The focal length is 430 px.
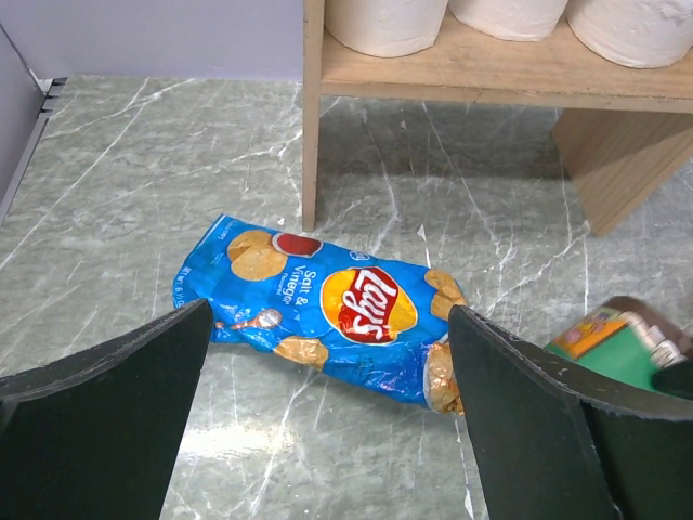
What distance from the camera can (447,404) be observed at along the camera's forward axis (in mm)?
356

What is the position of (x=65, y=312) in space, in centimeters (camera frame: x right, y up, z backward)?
(-29.6, -5.3, -44.4)

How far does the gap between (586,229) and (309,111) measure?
16.34 inches

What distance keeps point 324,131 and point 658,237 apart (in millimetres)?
484

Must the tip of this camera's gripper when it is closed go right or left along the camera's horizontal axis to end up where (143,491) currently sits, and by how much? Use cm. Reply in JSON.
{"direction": "left", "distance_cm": 4.3}

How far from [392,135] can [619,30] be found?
0.304 m

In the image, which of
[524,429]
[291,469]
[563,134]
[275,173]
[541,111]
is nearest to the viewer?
[524,429]

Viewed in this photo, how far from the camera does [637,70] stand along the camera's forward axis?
38.8 cm

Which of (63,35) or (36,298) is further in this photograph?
(63,35)

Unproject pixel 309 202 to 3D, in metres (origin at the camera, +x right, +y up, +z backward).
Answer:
(-0.040, 0.067, -0.472)

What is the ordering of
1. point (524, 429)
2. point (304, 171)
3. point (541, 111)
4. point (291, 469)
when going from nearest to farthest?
1. point (524, 429)
2. point (291, 469)
3. point (304, 171)
4. point (541, 111)

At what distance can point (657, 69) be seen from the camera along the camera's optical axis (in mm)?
391

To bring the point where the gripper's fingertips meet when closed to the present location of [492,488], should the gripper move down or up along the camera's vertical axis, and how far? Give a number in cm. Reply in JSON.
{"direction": "down", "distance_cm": 3.9}

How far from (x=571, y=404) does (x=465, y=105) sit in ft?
2.226

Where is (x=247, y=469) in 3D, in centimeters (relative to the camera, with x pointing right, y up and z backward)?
(-8.9, -18.9, -38.5)

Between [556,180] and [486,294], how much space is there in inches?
9.12

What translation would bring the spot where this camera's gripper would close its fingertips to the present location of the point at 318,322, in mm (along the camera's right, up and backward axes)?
(-18, -38, -245)

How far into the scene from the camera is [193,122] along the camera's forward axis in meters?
0.600

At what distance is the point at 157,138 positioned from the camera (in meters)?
0.580

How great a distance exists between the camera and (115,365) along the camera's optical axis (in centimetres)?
8.8

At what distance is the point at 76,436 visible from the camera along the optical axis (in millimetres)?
76

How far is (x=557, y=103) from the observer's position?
1.211ft

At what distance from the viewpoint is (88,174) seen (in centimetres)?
53.8

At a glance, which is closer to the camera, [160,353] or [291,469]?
[160,353]

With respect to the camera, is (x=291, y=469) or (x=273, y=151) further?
(x=273, y=151)

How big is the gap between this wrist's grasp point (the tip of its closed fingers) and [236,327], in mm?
265

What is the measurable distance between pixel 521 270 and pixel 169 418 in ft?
1.592
